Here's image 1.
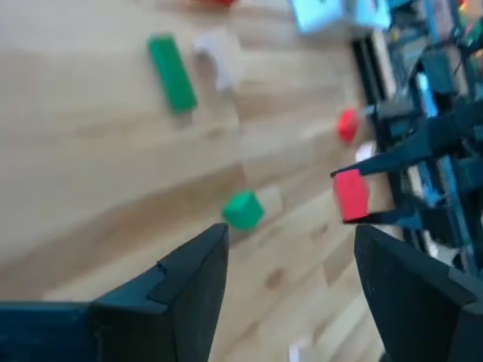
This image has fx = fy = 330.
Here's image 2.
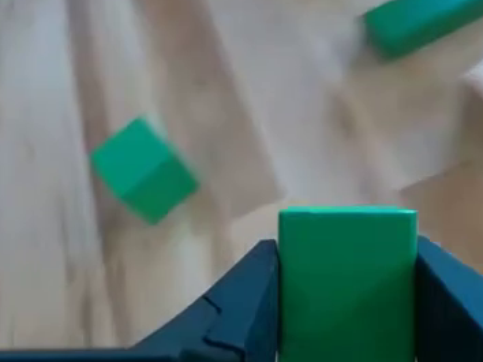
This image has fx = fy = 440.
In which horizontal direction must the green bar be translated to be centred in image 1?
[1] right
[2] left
1
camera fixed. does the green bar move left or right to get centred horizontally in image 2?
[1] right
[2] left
2
